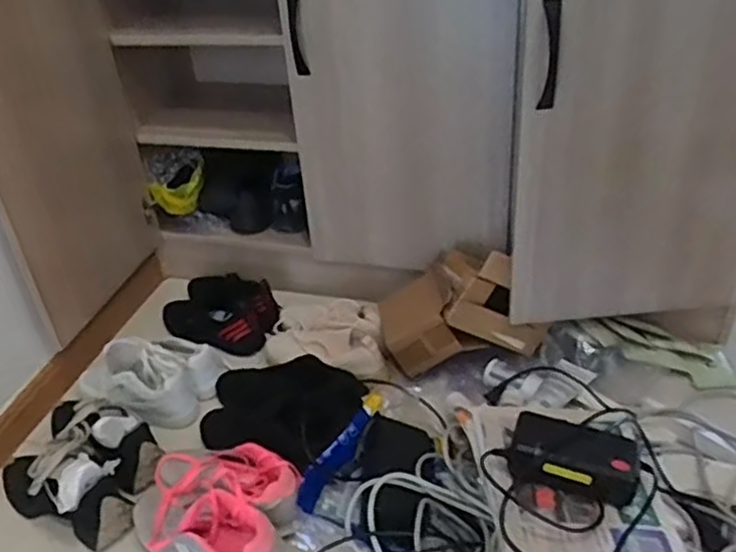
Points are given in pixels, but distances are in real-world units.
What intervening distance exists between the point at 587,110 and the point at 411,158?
0.33 metres

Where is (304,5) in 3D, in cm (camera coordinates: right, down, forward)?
(-10.3, -43.8, 114.4)

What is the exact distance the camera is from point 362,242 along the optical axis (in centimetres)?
137.4

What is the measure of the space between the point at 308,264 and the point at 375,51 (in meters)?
0.46

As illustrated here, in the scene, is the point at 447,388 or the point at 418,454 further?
the point at 447,388

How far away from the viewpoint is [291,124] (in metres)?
1.29

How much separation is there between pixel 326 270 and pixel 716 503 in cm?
77.4

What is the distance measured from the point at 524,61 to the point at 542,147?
14.3 centimetres

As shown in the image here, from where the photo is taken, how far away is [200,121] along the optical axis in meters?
1.39

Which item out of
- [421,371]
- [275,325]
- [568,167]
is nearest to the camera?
[568,167]

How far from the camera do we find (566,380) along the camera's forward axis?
114.8 cm

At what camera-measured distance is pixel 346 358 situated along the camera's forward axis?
1.28 metres

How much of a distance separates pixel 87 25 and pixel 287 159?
1.414 ft

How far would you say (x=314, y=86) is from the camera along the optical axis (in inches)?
48.02

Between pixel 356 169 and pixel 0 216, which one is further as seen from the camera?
pixel 356 169

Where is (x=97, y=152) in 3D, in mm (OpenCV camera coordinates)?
(-511, -235, 1311)

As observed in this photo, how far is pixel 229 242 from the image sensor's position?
1503 millimetres

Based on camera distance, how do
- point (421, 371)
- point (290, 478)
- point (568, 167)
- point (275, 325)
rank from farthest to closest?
1. point (275, 325)
2. point (421, 371)
3. point (568, 167)
4. point (290, 478)

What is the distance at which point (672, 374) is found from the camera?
48.84 inches

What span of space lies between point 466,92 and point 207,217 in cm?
62.5

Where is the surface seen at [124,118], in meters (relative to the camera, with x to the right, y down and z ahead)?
(-0.480, -0.310, 1.367)

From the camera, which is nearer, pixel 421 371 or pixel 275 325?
pixel 421 371

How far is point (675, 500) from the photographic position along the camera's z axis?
3.249 ft
